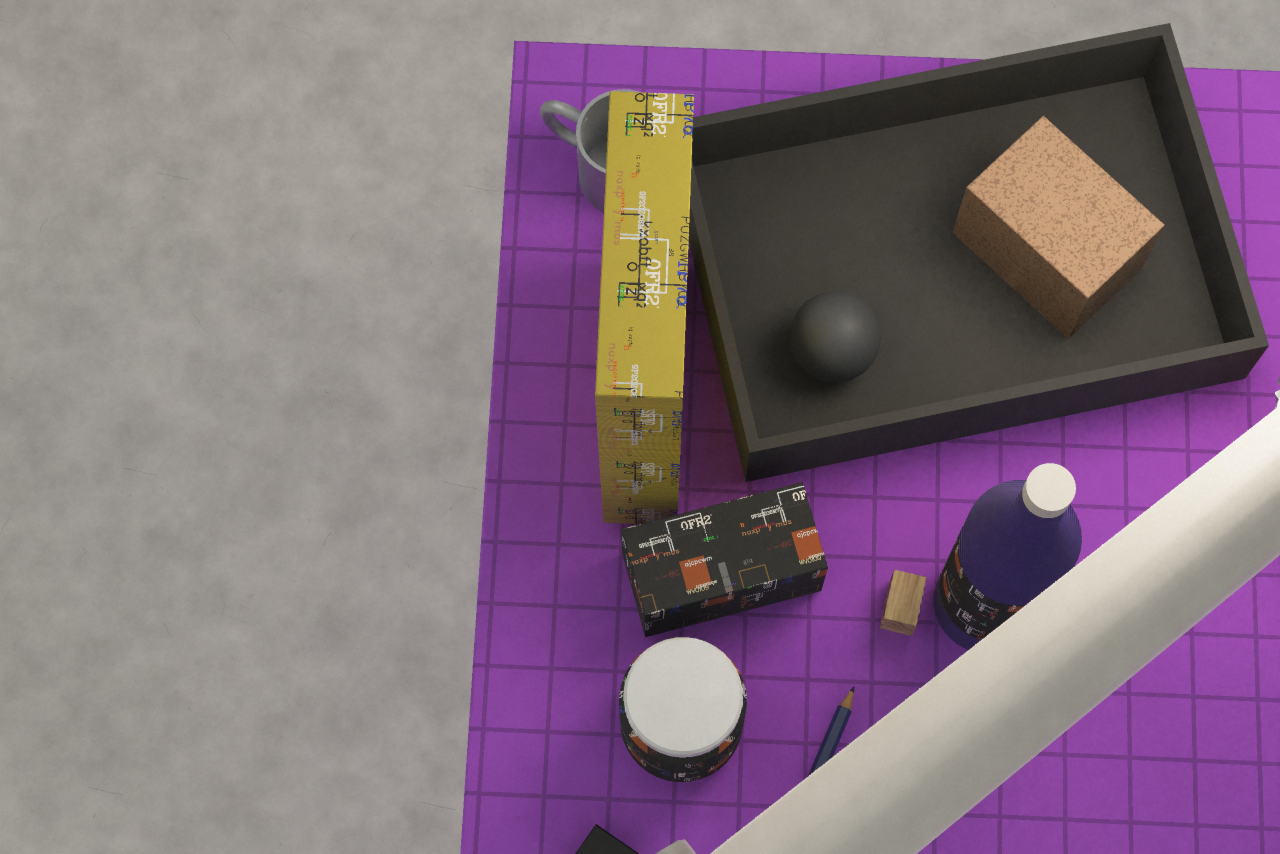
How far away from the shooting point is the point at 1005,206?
1.779 metres

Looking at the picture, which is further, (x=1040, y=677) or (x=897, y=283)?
(x=897, y=283)

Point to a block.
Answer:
(903,602)

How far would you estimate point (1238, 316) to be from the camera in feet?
5.884

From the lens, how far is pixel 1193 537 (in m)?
1.272

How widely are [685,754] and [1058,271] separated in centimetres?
43.9

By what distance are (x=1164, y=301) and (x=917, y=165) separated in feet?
0.696

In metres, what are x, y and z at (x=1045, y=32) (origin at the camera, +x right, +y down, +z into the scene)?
(0.483, -0.470, 2.947)

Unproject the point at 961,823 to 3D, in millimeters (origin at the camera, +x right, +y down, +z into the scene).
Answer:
(226, 279, 1738)

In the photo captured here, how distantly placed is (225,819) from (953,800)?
63.22 inches

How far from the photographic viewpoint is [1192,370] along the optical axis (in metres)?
1.784

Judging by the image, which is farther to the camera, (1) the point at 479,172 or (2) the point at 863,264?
(1) the point at 479,172

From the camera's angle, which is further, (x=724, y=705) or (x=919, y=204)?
(x=919, y=204)

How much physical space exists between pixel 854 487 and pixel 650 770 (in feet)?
0.852

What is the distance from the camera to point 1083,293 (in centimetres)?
175.9

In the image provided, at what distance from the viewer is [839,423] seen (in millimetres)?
1748

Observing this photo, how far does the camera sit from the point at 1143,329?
184.5cm

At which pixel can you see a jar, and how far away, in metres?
(682, 709), 1.661 metres

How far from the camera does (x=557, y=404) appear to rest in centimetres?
183.2
